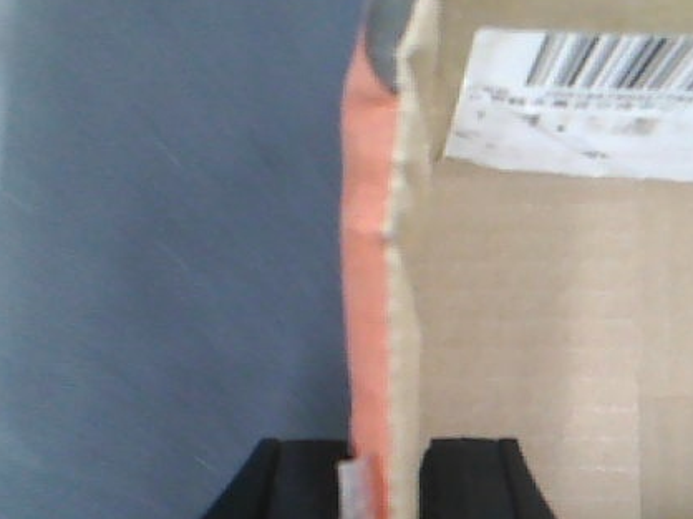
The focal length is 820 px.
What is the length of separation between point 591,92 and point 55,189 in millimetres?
239

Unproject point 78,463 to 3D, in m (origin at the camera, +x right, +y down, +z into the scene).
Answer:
(-0.100, 0.077, 0.314)

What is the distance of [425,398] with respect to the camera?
25.1 centimetres

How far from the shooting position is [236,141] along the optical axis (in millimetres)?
330

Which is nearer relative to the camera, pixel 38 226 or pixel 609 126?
pixel 609 126

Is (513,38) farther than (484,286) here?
No

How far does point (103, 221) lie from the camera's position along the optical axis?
0.33m

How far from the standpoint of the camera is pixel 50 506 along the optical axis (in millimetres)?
313

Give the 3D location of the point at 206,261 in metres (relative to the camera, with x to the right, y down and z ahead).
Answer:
(-0.054, 0.001, 0.322)

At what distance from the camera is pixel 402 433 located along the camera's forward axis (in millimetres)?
83

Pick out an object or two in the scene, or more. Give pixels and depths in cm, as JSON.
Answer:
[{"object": "barcode label", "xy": [692, 105], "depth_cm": 16.1}]

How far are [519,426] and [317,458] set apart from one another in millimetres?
170

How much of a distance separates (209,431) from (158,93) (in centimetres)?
13.7

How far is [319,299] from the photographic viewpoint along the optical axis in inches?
12.39

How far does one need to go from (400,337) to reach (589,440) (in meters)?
0.19

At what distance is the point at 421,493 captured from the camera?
3.46 inches

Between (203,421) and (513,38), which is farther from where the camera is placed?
(203,421)

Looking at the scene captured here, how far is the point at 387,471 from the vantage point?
3.22 inches
